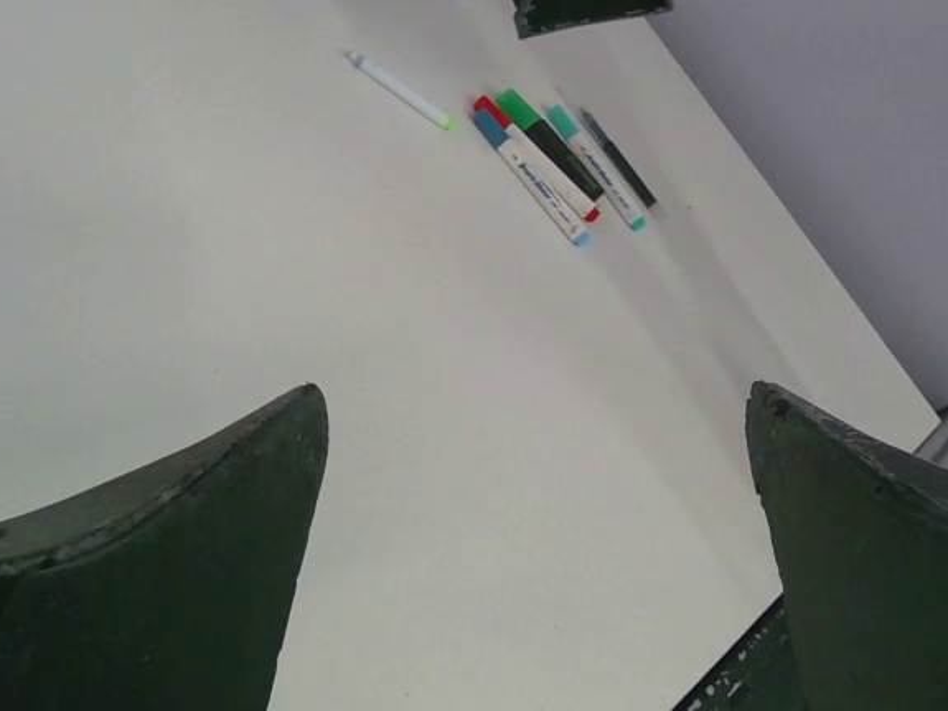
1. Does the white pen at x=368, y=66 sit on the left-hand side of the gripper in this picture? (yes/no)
yes
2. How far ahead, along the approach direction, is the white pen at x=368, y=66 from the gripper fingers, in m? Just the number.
0.348
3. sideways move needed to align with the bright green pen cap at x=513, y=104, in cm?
2.0 to the left
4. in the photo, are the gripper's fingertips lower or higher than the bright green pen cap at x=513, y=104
lower
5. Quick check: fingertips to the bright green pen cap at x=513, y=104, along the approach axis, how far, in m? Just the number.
0.378
